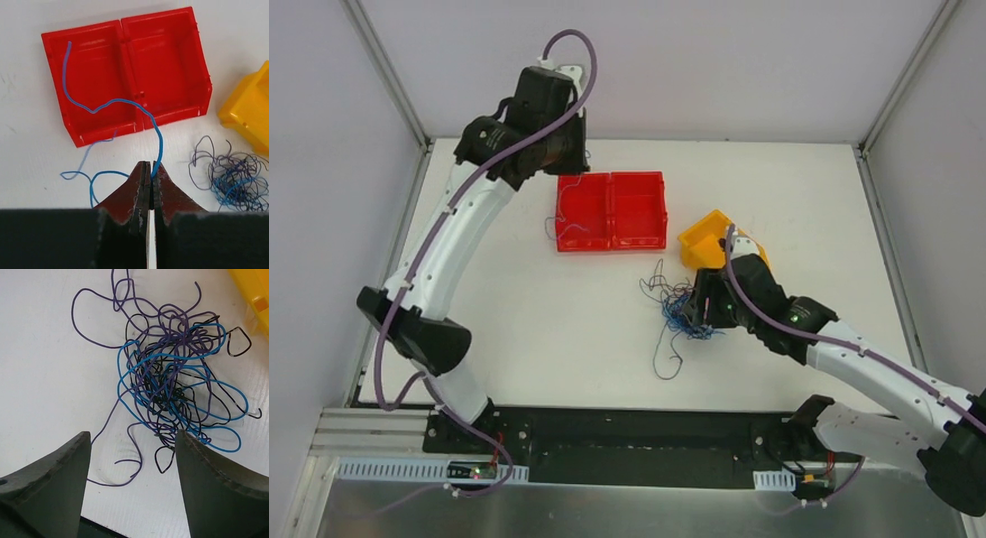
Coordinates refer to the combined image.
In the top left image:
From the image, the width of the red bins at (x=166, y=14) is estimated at 9.4 inches.
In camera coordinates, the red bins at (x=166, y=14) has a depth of 15.1 inches.
